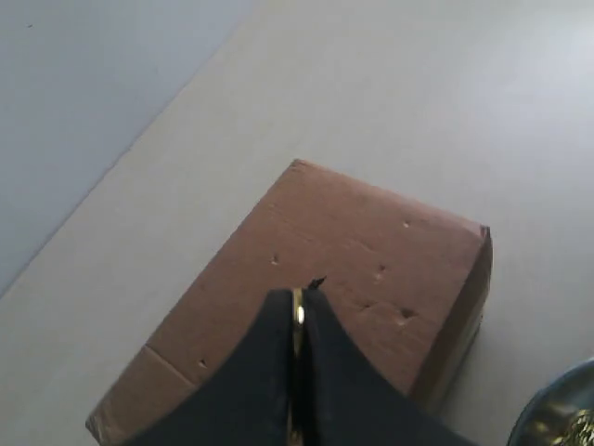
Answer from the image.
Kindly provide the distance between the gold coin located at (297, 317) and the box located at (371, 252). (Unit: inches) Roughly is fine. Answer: Around 6 in.
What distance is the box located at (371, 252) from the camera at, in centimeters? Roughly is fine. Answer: Around 25 cm.
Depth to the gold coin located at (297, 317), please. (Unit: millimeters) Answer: Around 100 mm.
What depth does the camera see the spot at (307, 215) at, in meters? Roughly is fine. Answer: Around 0.27 m.
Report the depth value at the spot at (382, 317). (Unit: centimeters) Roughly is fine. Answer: Around 22 cm.
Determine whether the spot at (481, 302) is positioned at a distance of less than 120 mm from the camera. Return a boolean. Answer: False
